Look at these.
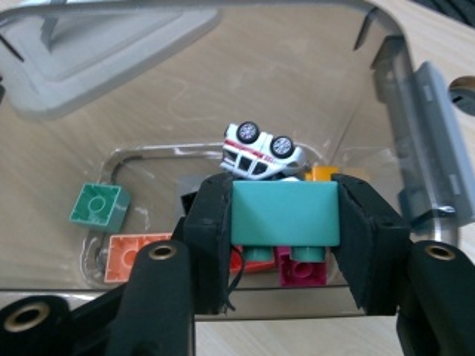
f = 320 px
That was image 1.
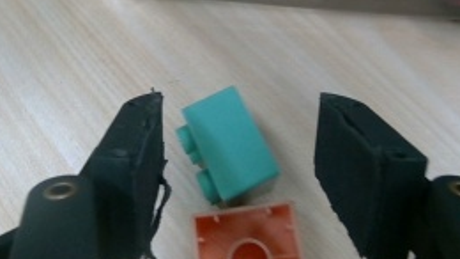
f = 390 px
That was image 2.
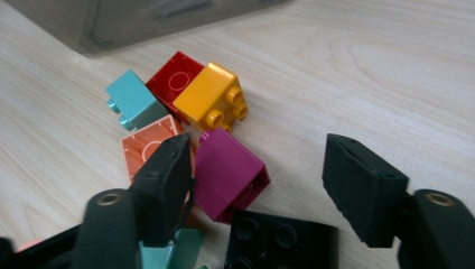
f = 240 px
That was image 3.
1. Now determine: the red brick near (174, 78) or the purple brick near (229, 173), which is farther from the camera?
The red brick
